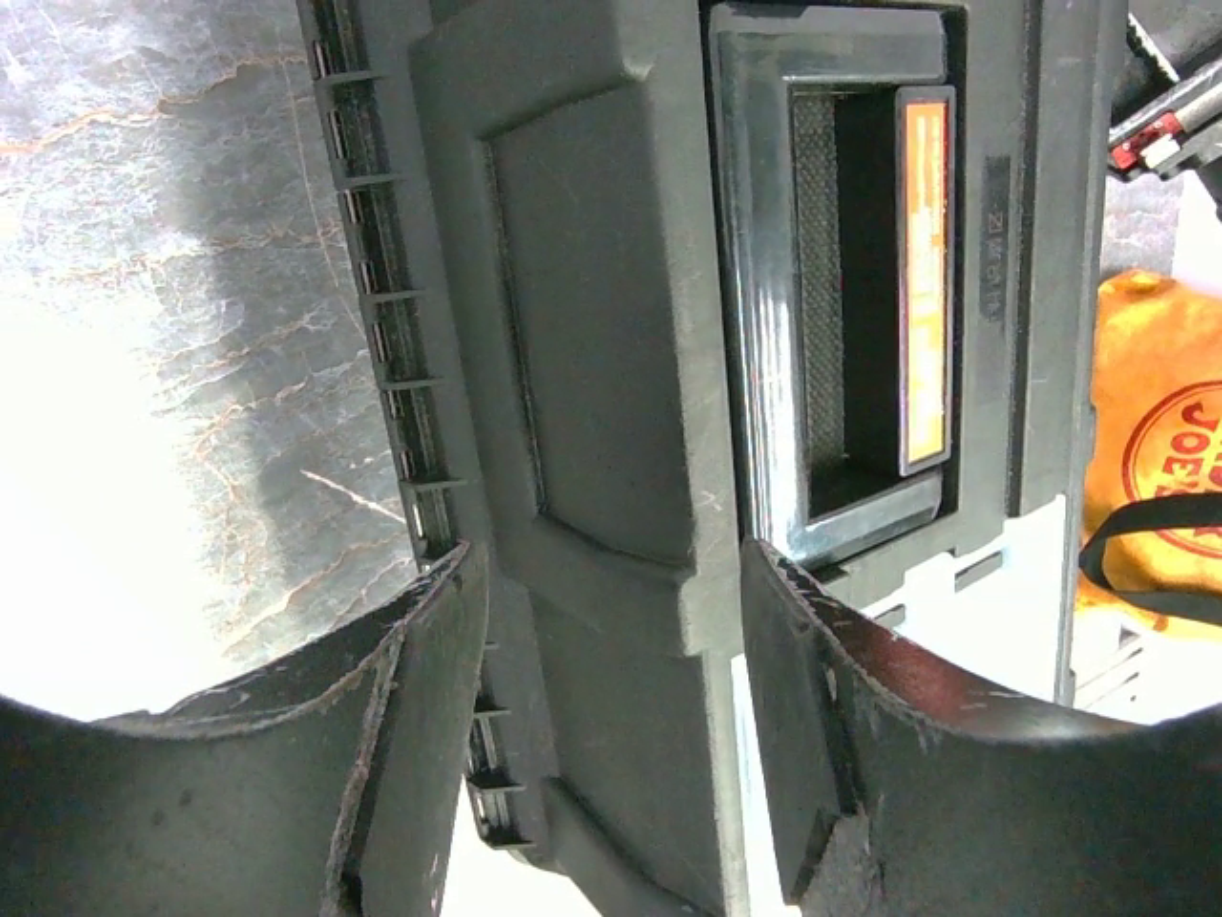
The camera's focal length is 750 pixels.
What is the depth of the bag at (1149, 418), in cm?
61.6
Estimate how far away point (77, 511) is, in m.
0.27
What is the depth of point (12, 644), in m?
0.27
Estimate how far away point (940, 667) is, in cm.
8.7
